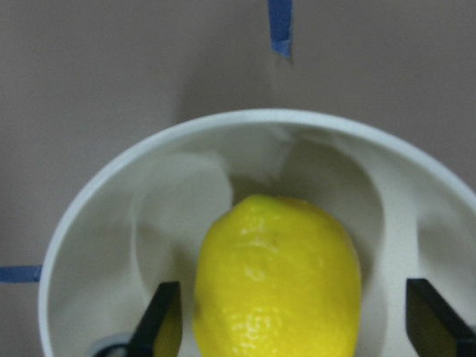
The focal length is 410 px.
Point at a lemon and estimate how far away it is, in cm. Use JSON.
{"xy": [278, 290], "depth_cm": 13.1}
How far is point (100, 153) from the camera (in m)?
0.192
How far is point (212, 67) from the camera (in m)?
0.177
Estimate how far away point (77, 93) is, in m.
0.186
